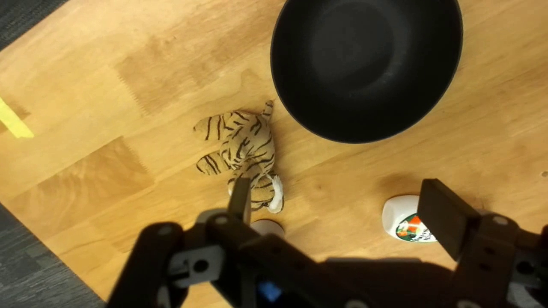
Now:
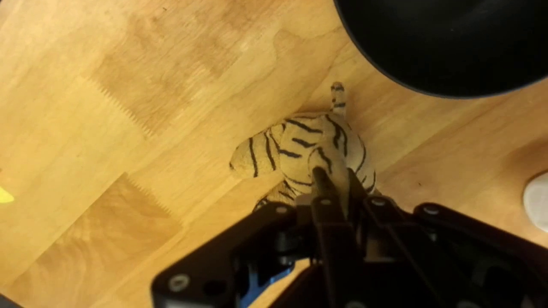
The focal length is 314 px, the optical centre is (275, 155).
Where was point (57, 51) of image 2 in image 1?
[95, 45]
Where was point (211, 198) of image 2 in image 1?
[179, 166]
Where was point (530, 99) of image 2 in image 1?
[393, 148]
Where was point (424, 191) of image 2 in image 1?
[322, 192]
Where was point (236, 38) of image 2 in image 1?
[217, 67]
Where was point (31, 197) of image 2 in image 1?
[47, 138]
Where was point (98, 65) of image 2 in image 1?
[121, 61]
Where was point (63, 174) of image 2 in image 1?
[76, 127]
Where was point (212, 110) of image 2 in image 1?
[192, 108]
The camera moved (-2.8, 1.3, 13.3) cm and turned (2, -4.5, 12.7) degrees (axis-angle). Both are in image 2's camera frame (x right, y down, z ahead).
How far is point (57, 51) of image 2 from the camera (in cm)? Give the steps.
In image 1: (95, 45)
Lens distortion: small
Without the rotation = (95, 45) rotated by (-2, 4.5, -12.7) degrees = (110, 99)
Shift in x = 110 - 57 = 53 px
Pixels from centre = 110 - 275 = -165 px
Depth = (focal length · move right - pixels from centre · move ahead) / shift = (314 · (-2.8) - (-165) · 13.3) / 53 = (-879.2 - (-2194.5)) / 53 = 1315.3 / 53 = 24.8 cm
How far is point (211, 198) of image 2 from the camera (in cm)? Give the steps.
In image 1: (179, 166)
Lens distortion: small
Without the rotation = (179, 166) rotated by (-2, 4.5, -12.7) degrees = (211, 194)
Shift in y = 194 - 198 = -4 px, too small to triangulate
Estimated depth ≈ 29.8 cm
